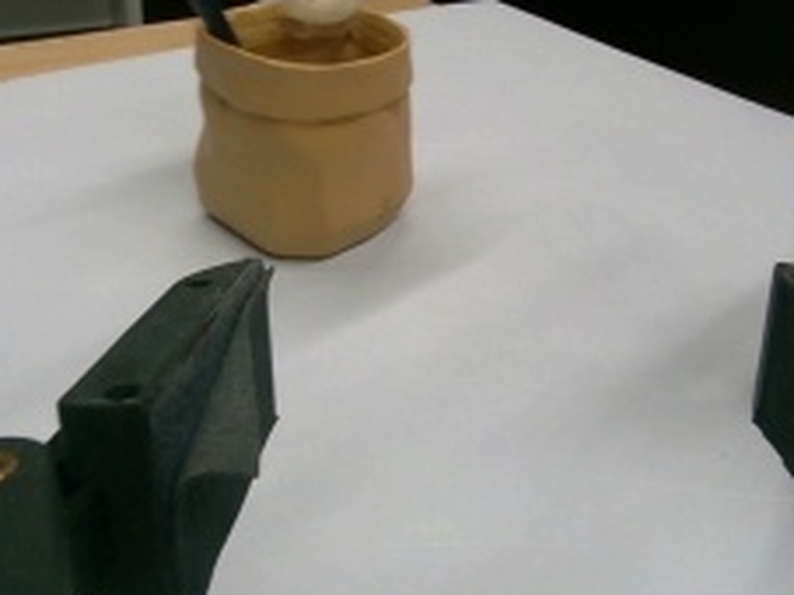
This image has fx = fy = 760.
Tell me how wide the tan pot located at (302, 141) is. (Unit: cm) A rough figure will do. Maybe 7 centimetres.
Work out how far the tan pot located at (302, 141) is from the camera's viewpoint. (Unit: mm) Estimated at 257 millimetres.
